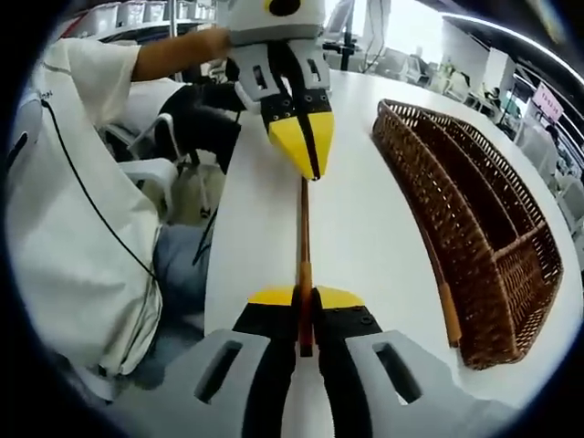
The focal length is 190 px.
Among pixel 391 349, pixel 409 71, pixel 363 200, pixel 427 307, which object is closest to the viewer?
pixel 391 349

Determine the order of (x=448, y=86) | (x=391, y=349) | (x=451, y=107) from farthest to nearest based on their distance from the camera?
(x=448, y=86) > (x=451, y=107) > (x=391, y=349)

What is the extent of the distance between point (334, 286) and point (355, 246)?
0.038 metres

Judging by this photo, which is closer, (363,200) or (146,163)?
(363,200)

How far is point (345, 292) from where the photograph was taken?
9.7cm

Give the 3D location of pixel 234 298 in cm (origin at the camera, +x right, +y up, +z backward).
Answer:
(-4.7, -6.6, -11.6)

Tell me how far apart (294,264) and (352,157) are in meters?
0.149

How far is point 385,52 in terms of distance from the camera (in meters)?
2.262

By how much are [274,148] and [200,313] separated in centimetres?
33.9

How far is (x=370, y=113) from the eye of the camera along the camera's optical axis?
0.323 m

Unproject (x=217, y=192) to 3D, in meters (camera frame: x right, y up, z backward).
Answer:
(-0.517, 0.071, -1.104)

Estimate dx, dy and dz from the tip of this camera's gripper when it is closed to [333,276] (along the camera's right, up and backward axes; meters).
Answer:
(0.011, 0.003, -0.004)

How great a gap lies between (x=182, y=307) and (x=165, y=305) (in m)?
0.039

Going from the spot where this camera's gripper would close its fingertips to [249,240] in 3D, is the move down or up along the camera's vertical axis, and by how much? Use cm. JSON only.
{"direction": "up", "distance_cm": 2.6}

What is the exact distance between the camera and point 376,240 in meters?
0.153

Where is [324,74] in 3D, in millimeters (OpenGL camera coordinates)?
(19, 109, -136)

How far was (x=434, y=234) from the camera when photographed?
0.474 feet

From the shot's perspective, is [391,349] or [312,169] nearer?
[391,349]

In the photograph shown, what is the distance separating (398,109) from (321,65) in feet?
0.584

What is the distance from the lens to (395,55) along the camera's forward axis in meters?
2.279

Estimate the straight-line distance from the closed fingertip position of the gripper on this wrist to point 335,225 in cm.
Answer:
5.2

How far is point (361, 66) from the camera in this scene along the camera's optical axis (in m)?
1.837

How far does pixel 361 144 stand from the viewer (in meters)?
0.245

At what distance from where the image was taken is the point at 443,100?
1.857 ft

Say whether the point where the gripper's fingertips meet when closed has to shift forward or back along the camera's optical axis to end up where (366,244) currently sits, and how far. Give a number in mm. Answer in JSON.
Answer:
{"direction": "forward", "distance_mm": 23}

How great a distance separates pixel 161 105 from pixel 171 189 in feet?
1.866

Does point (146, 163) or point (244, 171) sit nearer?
point (244, 171)
